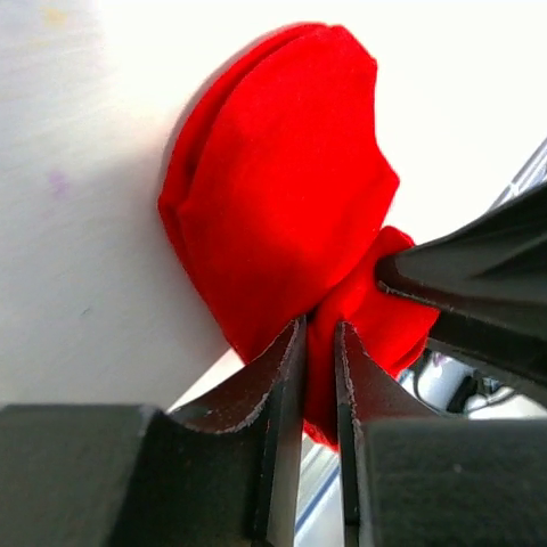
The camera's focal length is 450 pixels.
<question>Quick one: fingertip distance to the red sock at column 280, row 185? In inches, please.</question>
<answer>2.0</answer>
